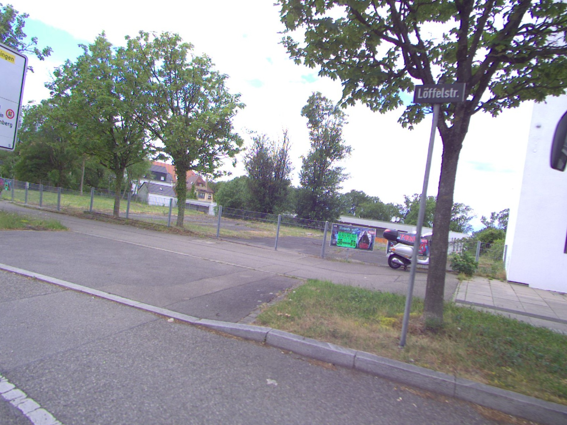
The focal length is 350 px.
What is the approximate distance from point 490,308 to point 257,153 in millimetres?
33074

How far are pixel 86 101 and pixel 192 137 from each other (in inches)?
156

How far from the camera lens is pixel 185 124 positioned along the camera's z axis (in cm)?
1457

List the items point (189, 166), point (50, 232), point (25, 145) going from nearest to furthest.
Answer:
1. point (50, 232)
2. point (189, 166)
3. point (25, 145)

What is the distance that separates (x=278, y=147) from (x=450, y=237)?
126 feet

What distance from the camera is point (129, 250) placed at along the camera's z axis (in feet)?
28.9

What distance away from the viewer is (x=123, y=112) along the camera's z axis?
13.0 m

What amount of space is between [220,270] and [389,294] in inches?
138

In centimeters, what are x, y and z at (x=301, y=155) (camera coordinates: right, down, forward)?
(189, -588, 3742)

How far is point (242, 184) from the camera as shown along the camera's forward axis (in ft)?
141

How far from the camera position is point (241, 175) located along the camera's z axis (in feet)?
156

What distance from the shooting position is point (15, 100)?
11666mm

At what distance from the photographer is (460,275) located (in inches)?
374

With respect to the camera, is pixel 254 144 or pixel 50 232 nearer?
pixel 50 232

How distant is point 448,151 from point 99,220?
48.9ft

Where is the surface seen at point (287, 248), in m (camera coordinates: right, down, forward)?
(0.17, 1.36, 13.77)

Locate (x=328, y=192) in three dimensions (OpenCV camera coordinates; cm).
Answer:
(496, -210, 3804)

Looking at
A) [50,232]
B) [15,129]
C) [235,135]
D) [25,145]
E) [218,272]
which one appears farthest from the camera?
[25,145]

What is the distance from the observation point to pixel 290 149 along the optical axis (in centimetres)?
4100

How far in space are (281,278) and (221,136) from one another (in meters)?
10.6

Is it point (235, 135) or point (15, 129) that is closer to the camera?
point (15, 129)

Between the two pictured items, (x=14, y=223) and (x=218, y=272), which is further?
(x=14, y=223)

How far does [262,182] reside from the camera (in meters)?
38.4
